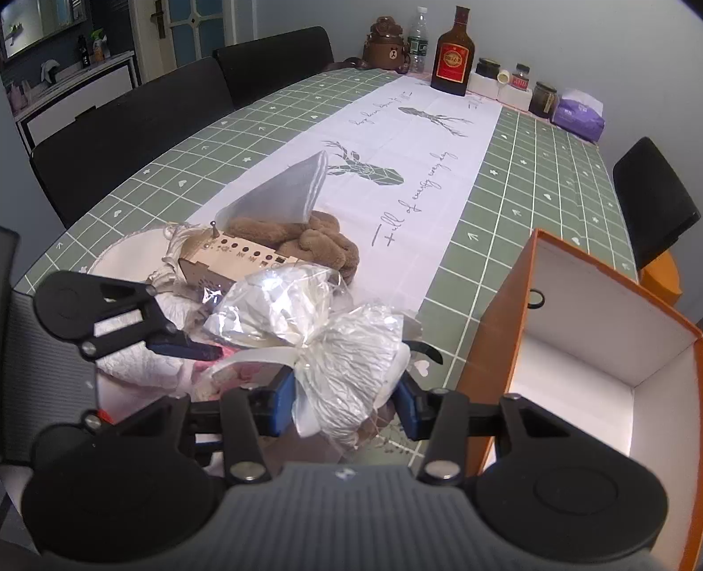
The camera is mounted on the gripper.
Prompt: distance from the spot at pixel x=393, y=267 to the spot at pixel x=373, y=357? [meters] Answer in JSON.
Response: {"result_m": 0.221}

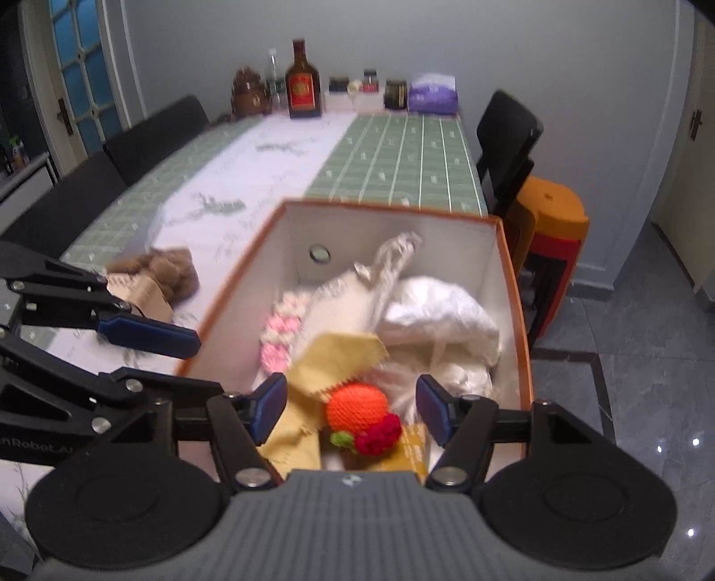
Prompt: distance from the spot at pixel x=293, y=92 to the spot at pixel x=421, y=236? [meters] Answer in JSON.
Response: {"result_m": 0.775}

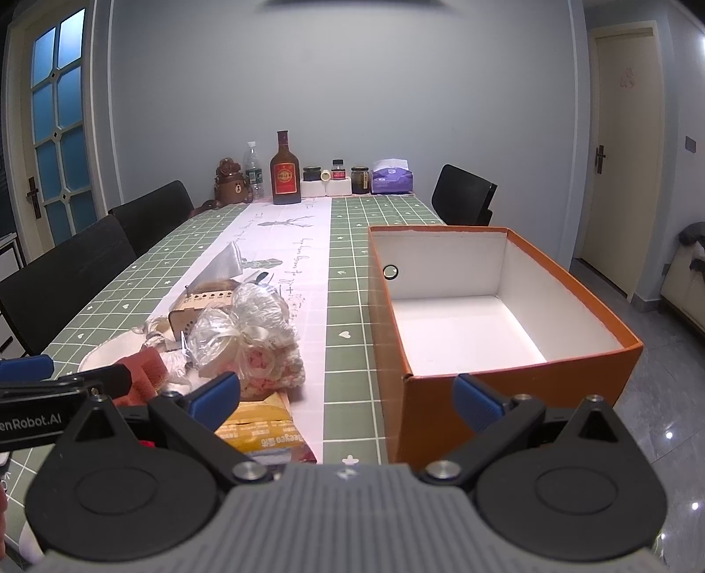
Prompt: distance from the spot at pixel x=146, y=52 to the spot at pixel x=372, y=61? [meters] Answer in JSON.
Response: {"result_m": 0.932}

